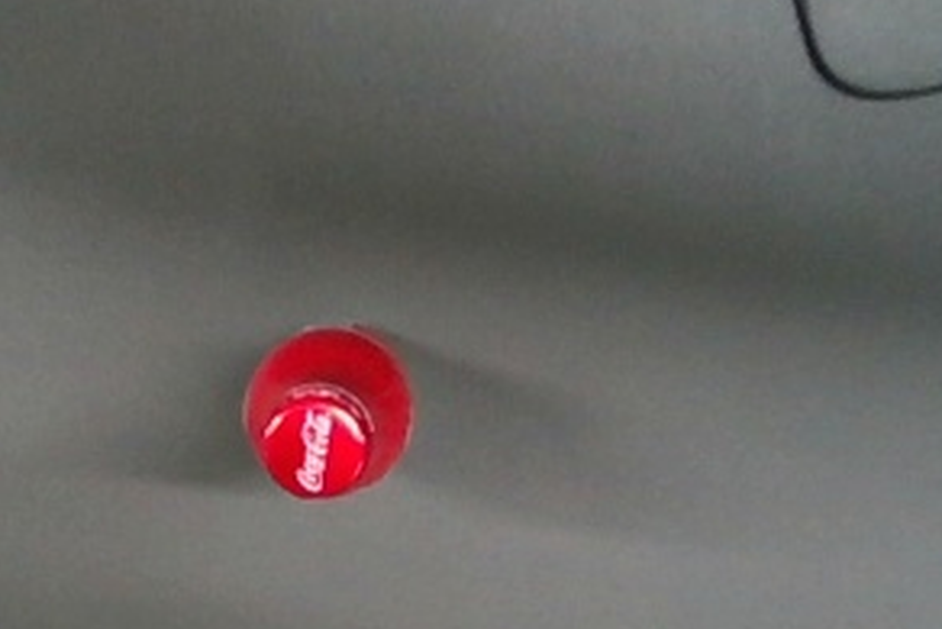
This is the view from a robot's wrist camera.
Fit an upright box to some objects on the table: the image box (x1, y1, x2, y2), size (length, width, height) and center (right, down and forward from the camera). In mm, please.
red Coca-Cola bottle: [245, 326, 413, 500]; [44, 39, 181]; [-44, 24, 399] mm

